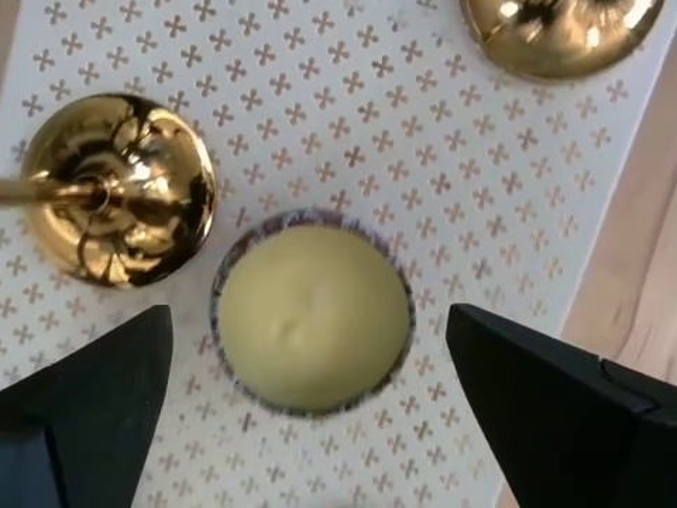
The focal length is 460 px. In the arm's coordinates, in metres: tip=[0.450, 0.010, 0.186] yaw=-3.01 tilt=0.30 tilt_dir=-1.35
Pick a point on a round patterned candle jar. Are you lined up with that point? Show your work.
Round patterned candle jar: at (313, 312)
Where the gripper would land: (318, 316)
Gap right in the picture ~ -0.001 m
Gap up in the picture ~ 0.001 m
Picture right, in the arm's axes = (cos(yaw), sin(yaw)) = (cos(-3.01), sin(-3.01)) = (-0.991, -0.131)
Picture up, in the arm's axes = (-sin(yaw), cos(yaw)) = (0.131, -0.991)
Move = gap right * picture right + gap up * picture up = -0.001 * (-0.991, -0.131) + 0.001 * (0.131, -0.991) = (0.001, -0.001) m
Goal = tip + move = (0.450, 0.010) + (0.001, -0.001) = (0.451, 0.009) m
Length of the move = sqrt(0.001**2 + (-0.001)**2) = 0.001 m
Lined up (within 0.02 m)? 0.001 < 0.02, so yes
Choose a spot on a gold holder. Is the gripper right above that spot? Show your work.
Gold holder: at (554, 40)
Where the gripper would land: (318, 316)
Gap right in the picture ~ 0.075 m
Gap up in the picture ~ 0.085 m
Picture right, in the arm's axes = (cos(yaw), sin(yaw)) = (cos(-3.01), sin(-3.01)) = (-0.991, -0.131)
Picture up, in the arm's axes = (-sin(yaw), cos(yaw)) = (0.131, -0.991)
Move = gap right * picture right + gap up * picture up = 0.075 * (-0.991, -0.131) + 0.085 * (0.131, -0.991) = (-0.063, -0.094) m
Goal = tip + move = (0.450, 0.010) + (-0.063, -0.094) = (0.387, -0.084) m
Length of the move = sqrt((-0.063)**2 + (-0.094)**2) = 0.113 m
Lined up (within 0.02 m)? 0.113 >= 0.02, so no
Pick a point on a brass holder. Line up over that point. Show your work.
Brass holder: at (116, 184)
Where the gripper would land: (318, 316)
Gap right in the picture ~ -0.062 m
Gap up in the picture ~ 0.040 m
Picture right, in the arm's axes = (cos(yaw), sin(yaw)) = (cos(-3.01), sin(-3.01)) = (-0.991, -0.131)
Picture up, in the arm's axes = (-sin(yaw), cos(yaw)) = (0.131, -0.991)
Move = gap right * picture right + gap up * picture up = -0.062 * (-0.991, -0.131) + 0.040 * (0.131, -0.991) = (0.067, -0.032) m
Goal = tip + move = (0.450, 0.010) + (0.067, -0.032) = (0.517, -0.022) m
Length of the move = sqrt(0.067**2 + (-0.032)**2) = 0.074 m
Lined up before moving (within 0.02 m)? 0.074 >= 0.02, so no
